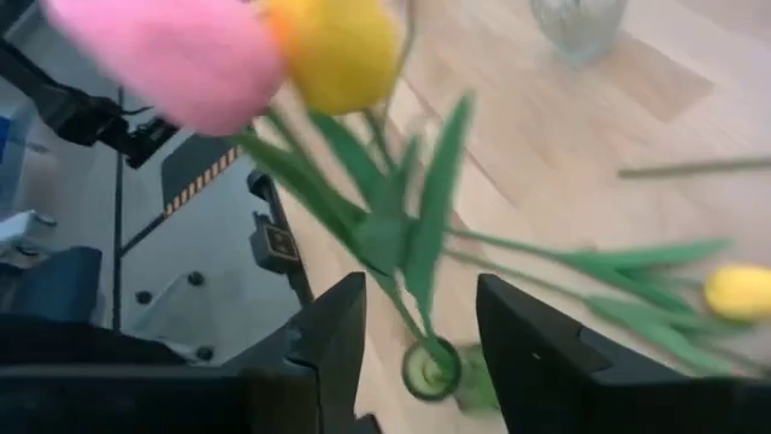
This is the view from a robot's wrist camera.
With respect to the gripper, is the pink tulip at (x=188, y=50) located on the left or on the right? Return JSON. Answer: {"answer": "left"}
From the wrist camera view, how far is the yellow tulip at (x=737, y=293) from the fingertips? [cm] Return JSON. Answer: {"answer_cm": 24.9}
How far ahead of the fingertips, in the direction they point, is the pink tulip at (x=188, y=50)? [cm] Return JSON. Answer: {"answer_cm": 0.8}
